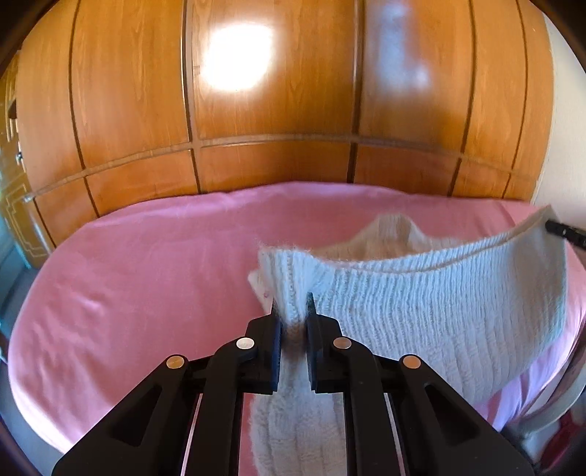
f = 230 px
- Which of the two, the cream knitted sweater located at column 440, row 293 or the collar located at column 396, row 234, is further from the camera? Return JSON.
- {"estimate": "collar"}
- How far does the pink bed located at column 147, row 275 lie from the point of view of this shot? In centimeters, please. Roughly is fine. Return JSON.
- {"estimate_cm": 30}
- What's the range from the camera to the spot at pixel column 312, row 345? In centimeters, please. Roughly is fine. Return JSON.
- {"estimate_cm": 8}
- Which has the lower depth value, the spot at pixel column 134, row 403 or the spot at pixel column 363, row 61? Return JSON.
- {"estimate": "spot at pixel column 134, row 403"}
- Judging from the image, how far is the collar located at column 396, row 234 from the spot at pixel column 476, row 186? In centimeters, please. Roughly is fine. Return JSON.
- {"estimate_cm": 63}
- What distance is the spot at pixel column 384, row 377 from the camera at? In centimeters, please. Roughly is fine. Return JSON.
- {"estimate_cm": 6}
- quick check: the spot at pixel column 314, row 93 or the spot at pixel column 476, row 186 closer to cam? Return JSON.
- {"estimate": "spot at pixel column 314, row 93"}
